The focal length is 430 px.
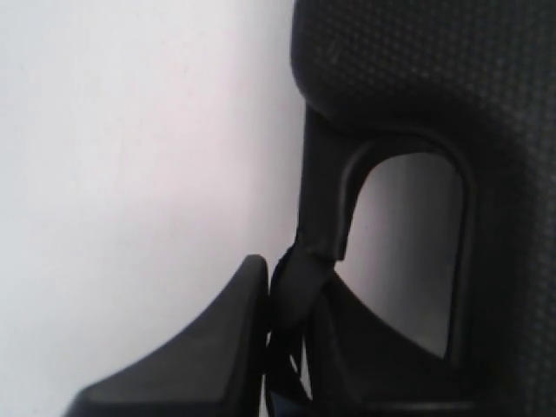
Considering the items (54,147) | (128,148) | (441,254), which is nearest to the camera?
(441,254)

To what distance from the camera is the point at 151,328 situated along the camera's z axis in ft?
0.591

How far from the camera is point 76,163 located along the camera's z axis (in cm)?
20.0

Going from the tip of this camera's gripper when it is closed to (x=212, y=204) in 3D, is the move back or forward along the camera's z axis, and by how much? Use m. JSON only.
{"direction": "forward", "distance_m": 0.045}

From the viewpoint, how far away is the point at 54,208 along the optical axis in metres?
0.207

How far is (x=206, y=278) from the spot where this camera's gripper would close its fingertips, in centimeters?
5.5

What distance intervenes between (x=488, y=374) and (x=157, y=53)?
16.2cm

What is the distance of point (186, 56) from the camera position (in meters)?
0.170

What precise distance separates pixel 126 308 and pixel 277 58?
12.3 cm

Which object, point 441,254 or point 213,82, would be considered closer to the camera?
point 441,254

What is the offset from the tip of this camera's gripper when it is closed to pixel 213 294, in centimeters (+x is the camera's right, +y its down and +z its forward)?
(-2.6, 0.6, 4.6)

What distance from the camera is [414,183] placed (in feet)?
0.432

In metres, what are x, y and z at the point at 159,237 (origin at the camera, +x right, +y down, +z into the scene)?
(-0.049, 0.019, 0.178)

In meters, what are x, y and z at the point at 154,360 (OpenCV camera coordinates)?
(-0.019, 0.026, 0.067)

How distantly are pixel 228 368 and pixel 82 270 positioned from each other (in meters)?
0.159

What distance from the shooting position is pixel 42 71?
0.691ft

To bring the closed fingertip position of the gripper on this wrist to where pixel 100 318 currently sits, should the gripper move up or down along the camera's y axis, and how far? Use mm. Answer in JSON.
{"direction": "down", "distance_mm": 23}

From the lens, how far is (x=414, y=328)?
0.132 metres

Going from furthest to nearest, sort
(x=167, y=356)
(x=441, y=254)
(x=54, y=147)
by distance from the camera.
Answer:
1. (x=54, y=147)
2. (x=441, y=254)
3. (x=167, y=356)

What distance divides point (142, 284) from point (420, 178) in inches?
4.75

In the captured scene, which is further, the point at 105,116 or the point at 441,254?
the point at 105,116

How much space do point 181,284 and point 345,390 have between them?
128 millimetres

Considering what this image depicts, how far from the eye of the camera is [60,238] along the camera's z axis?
20.5 cm

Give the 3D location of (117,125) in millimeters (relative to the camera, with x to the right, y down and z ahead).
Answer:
(-70, -29, 188)

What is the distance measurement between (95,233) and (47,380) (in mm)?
80

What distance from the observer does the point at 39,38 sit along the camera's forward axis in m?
0.211

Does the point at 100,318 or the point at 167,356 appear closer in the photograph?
the point at 167,356
